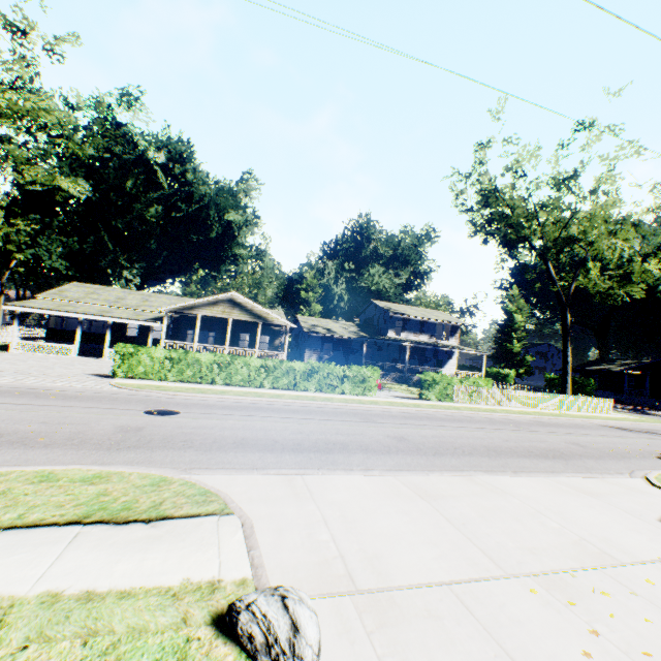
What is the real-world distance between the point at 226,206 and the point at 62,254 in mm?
25370

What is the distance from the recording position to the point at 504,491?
7.12 m

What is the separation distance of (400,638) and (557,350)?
9269 cm

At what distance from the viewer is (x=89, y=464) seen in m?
6.38

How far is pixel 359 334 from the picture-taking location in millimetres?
39906

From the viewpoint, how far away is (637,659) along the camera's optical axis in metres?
3.22

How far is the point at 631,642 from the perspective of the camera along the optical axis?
342 centimetres

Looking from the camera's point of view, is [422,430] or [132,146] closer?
[422,430]

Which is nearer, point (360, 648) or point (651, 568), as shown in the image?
point (360, 648)

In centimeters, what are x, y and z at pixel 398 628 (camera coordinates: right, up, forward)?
(67, -295, 328)

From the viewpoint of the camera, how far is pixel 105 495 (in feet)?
16.5

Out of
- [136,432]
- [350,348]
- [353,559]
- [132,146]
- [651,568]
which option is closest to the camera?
[353,559]

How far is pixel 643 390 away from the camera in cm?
4384

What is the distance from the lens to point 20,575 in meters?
3.29

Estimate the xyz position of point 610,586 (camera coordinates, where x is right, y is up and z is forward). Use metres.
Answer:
(3.68, -3.35, 4.33)

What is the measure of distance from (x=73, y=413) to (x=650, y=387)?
65483mm

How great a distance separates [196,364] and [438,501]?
15091 millimetres

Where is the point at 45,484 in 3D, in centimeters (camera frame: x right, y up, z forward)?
(-444, -241, 516)

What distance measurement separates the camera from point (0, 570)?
333 centimetres

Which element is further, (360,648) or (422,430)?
(422,430)

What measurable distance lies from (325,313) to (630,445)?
52.2 metres

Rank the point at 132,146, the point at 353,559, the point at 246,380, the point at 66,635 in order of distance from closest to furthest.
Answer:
1. the point at 66,635
2. the point at 353,559
3. the point at 246,380
4. the point at 132,146

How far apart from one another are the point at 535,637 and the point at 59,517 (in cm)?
575
